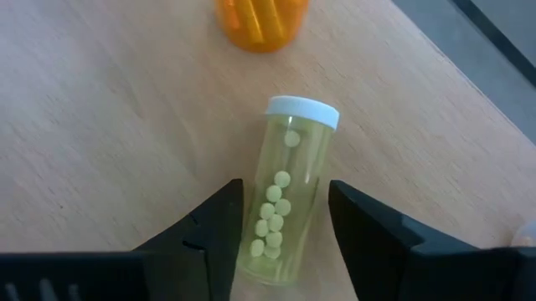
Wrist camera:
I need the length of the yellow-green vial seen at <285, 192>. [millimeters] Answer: roughly 63 mm
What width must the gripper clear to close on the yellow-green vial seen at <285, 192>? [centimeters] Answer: roughly 2.1 cm
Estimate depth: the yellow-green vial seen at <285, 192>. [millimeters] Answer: roughly 91 mm
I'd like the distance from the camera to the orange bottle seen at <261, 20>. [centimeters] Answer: roughly 9.1 cm
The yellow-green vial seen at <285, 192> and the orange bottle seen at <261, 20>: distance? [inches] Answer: roughly 2.3 in
